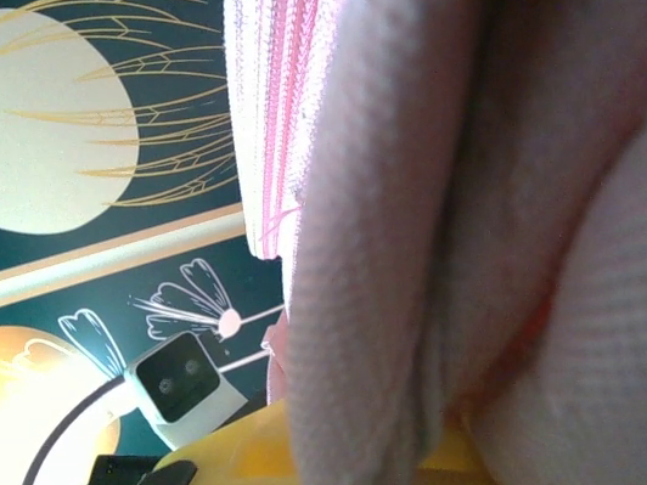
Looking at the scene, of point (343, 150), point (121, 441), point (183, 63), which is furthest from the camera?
point (121, 441)

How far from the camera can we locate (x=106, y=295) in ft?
2.062

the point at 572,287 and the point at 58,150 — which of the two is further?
the point at 58,150

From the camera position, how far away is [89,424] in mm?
661

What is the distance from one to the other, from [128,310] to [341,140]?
650 millimetres

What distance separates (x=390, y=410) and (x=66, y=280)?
0.652 meters

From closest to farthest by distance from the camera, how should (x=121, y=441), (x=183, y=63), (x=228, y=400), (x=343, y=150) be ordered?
(x=343, y=150) < (x=228, y=400) < (x=183, y=63) < (x=121, y=441)

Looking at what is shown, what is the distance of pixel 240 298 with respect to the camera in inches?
25.97

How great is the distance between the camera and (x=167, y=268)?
63.5 cm

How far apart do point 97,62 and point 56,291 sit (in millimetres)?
287

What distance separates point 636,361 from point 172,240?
625 mm

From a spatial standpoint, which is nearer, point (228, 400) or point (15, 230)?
point (228, 400)

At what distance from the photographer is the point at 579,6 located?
43mm

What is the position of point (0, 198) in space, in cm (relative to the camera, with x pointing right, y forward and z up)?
(-38.5, 58.0, 5.2)

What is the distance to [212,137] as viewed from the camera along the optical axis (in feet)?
1.987

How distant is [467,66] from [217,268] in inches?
24.49

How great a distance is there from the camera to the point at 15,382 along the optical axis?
63.0 centimetres

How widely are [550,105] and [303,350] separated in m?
0.037

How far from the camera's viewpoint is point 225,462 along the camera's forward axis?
0.209 feet

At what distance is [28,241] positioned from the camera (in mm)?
598

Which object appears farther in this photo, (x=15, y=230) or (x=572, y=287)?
(x=15, y=230)

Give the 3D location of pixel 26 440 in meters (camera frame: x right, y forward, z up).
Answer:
(-0.393, 0.650, -0.262)

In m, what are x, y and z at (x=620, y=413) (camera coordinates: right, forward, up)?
(0.030, 0.047, -0.017)
